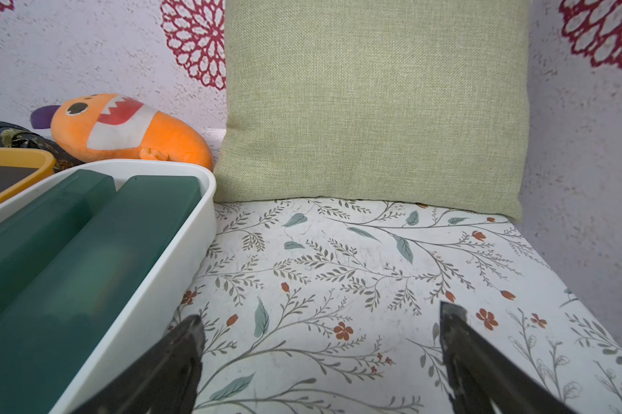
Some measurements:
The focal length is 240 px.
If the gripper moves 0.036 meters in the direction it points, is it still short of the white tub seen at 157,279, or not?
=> yes
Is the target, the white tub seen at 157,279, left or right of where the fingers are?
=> left
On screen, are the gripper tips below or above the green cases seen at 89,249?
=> below
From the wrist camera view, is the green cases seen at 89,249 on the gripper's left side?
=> yes
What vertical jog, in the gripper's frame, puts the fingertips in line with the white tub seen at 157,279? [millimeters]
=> down by 33 millimeters
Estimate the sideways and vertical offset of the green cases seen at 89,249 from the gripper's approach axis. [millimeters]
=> left by 185 millimeters, down by 37 millimeters
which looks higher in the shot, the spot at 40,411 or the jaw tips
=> the jaw tips
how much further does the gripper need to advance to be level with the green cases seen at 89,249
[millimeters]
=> 90 millimeters
